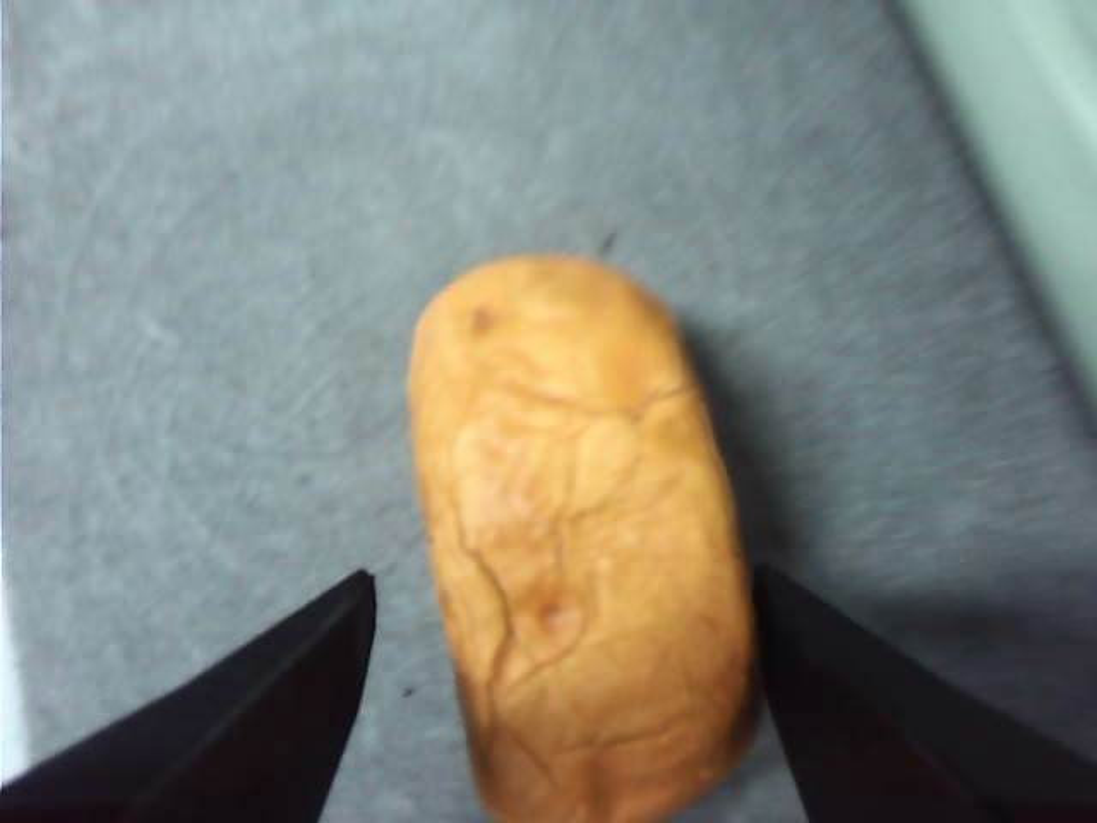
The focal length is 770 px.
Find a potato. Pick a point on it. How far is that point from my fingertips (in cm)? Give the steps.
Where the fingertips would meet: pixel (568, 594), depth ≈ 12.3 cm
Potato: pixel (576, 492), depth ≈ 10.5 cm
Ahead = object depth − fingertip depth = 10.5 − 12.3 = -1.8 cm
Right of the fingertips ≈ 0.1 cm
Down from the fingertips ≈ -1.8 cm
Straight-line distance = √(ahead² + right² + down²) = √((-1.8)² + 0.1² + (-1.8)²) = 2.5 cm
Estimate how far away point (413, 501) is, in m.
0.157
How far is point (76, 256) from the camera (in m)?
0.178
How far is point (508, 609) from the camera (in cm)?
10.2
